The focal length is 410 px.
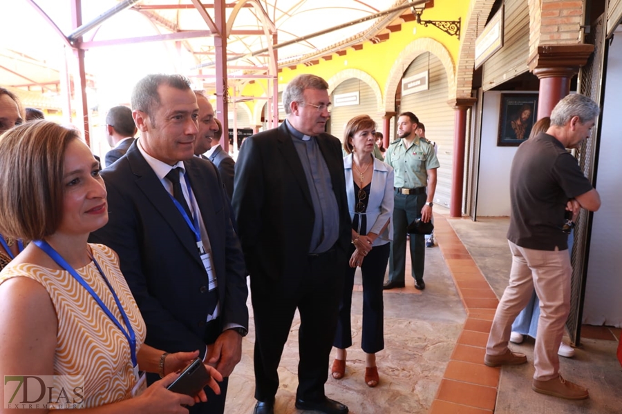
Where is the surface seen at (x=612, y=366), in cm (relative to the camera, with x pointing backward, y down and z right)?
(-274, 106, 200)

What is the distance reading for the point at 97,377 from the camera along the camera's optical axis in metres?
0.95

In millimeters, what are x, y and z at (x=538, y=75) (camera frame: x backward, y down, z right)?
(-3402, -1083, 1867)

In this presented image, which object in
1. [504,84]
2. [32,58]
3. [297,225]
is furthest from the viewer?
[504,84]

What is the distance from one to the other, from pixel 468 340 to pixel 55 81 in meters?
6.25

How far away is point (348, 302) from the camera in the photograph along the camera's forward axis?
8.57ft

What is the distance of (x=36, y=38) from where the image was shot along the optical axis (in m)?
5.88

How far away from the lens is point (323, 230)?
212 cm

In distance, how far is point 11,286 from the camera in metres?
0.83

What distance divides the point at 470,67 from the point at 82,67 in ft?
20.8

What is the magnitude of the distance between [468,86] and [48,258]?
792 centimetres

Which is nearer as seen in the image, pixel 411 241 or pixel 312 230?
pixel 312 230

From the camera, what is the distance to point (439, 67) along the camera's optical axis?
29.8 ft

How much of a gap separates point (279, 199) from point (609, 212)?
260 cm

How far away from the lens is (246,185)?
6.57 ft

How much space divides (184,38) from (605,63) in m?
3.81

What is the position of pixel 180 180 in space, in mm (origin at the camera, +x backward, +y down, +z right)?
(-1480, -95, -469)

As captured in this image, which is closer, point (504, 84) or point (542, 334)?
point (542, 334)

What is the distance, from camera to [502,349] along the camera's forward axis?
2717 millimetres

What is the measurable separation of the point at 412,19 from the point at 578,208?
8.60 m

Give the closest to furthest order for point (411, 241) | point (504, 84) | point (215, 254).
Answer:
1. point (215, 254)
2. point (411, 241)
3. point (504, 84)

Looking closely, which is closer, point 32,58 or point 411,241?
point 411,241

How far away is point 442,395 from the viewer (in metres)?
2.45
